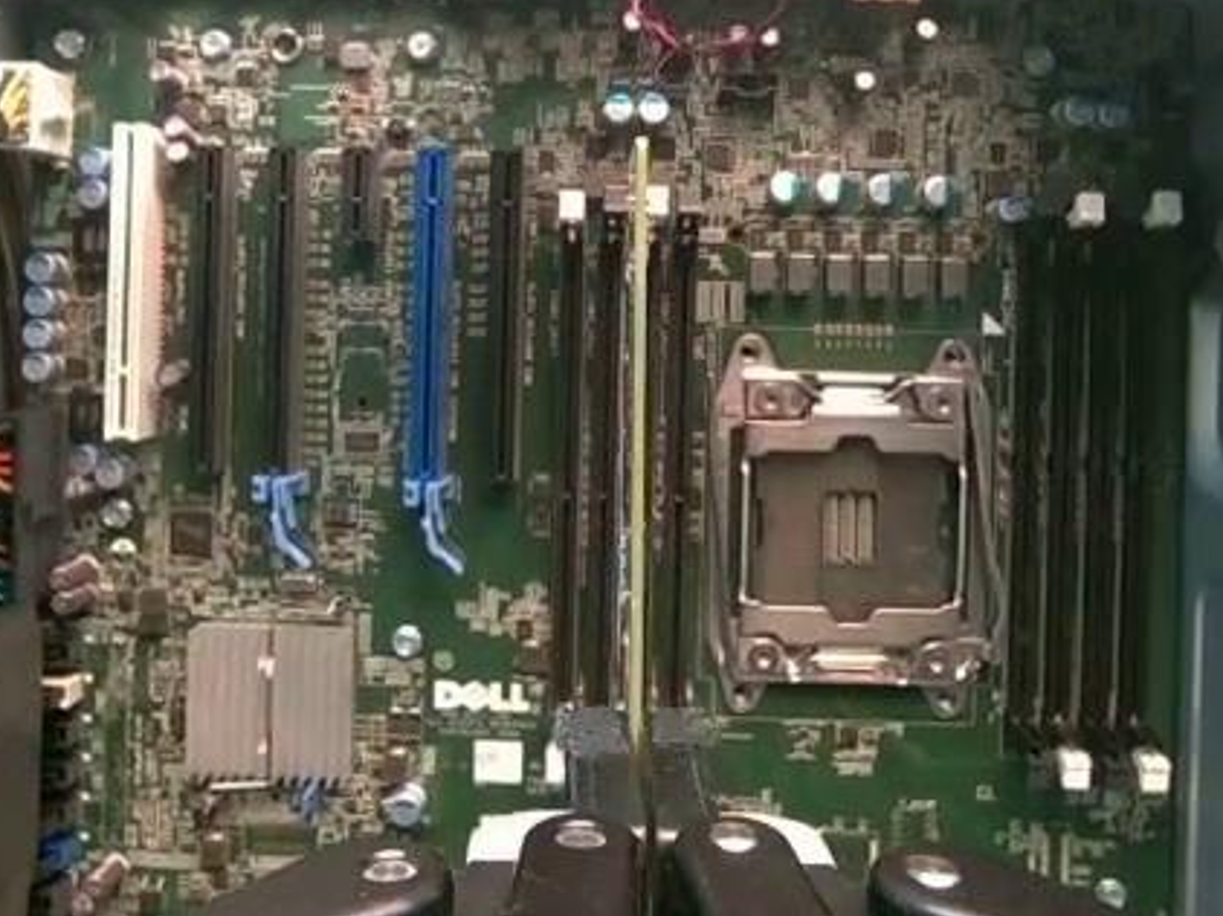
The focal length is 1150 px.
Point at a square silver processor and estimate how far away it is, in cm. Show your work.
Position in the image: (270, 688)
Opposite edges: (186, 702), (352, 702)
Span in the image = 352 - 186 = 166 px
Physical span: about 4.5 cm
Distance = focal length * physical span / span in the image = 1150 * 4.5 / 166 = 31.2 cm
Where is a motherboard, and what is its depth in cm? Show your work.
Position in the image: (528, 369)
Opposite edges: (70, 465), (1177, 438)
Span in the image = sqrt((1177 - 70)^2 + (465 - 438)^2) = 1107 px
Physical span: about 30.5 cm
Distance = focal length * physical span / span in the image = 1150 * 30.5 / 1107 = 31.7 cm
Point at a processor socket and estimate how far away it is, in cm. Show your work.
Position in the image: (856, 566)
Opposite edges: (852, 681), (856, 371)
Span in the image = sqrt((856 - 852)^2 + (681 - 371)^2) = 310 px
Physical span: about 8.4 cm
Distance = focal length * physical span / span in the image = 1150 * 8.4 / 310 = 31.2 cm
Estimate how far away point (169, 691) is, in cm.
31.9
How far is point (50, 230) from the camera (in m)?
0.322
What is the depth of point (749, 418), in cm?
31.2
